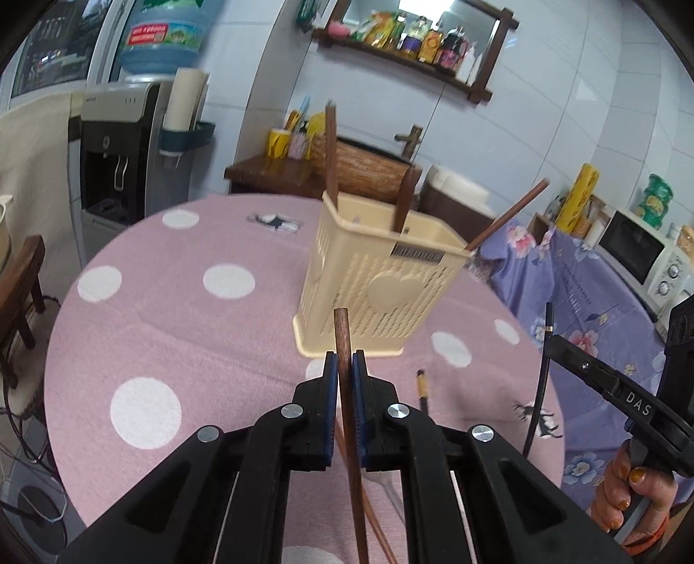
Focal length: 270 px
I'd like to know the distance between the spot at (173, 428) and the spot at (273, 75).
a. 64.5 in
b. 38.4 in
b
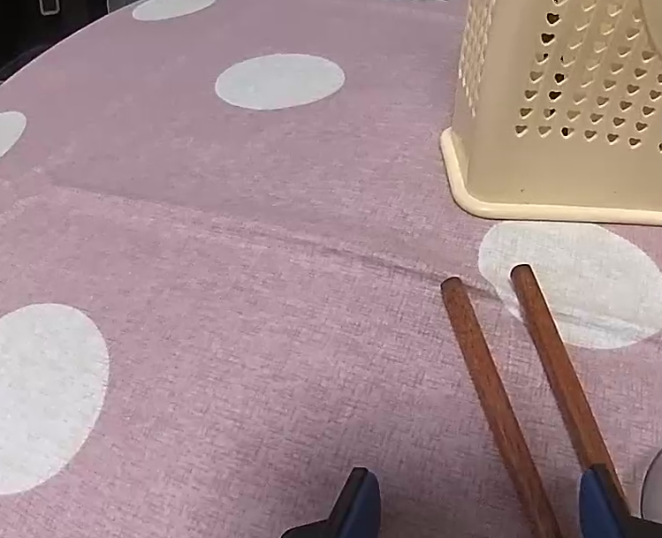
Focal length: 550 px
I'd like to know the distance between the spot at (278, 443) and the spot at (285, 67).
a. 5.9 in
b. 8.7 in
b
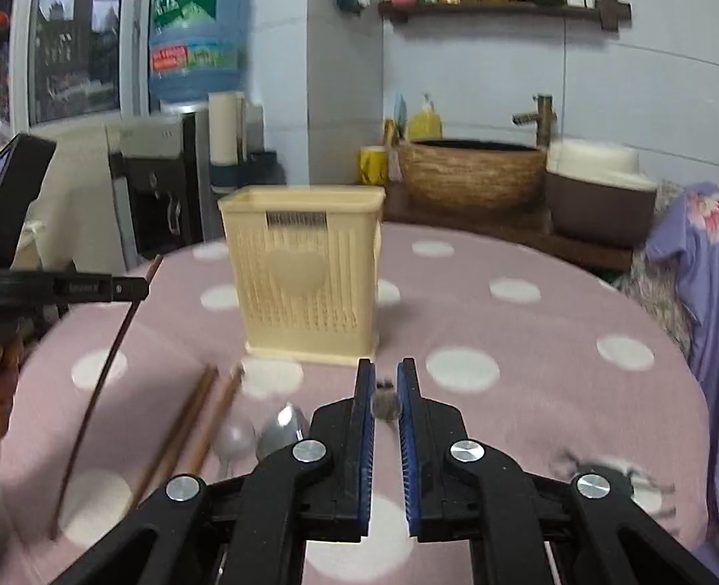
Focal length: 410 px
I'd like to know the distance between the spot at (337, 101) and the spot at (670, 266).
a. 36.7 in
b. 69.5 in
a
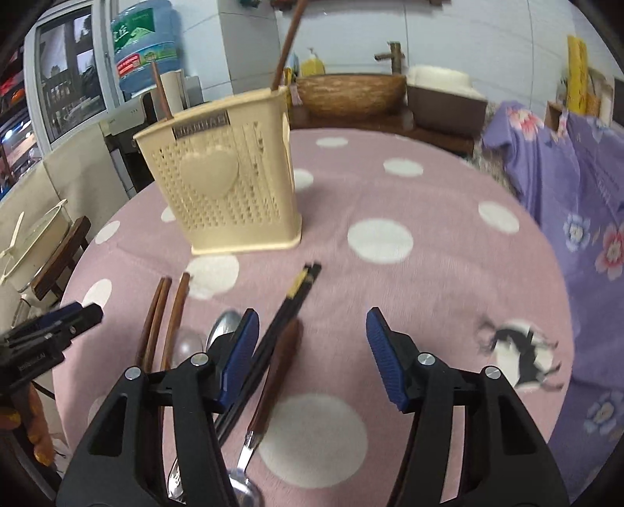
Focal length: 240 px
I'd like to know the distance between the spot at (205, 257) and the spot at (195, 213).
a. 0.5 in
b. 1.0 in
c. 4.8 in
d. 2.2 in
d
